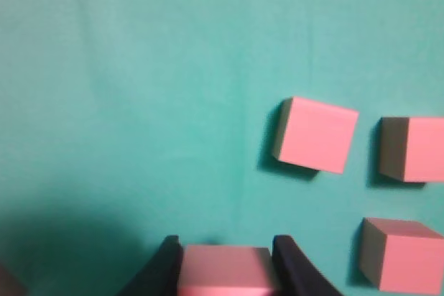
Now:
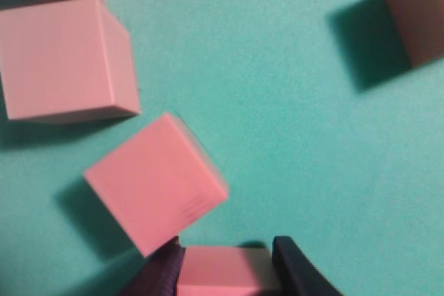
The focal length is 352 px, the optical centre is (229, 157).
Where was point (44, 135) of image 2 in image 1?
out of view
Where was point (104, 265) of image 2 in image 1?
out of view
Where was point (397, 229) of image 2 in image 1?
out of view
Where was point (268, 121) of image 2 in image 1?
out of view
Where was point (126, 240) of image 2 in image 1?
out of view
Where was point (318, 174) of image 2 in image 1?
out of view
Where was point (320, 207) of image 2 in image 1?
out of view
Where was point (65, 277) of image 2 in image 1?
out of view
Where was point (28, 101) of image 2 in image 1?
out of view
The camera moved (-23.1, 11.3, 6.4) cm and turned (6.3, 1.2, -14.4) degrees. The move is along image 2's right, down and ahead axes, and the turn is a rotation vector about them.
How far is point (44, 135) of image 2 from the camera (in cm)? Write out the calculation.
Same point in image 1: out of view, so can't triangulate
Depth by eye: about 12.8 cm
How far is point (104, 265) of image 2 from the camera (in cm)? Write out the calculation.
Same point in image 1: out of view, so can't triangulate
Depth by eye: about 13.0 cm
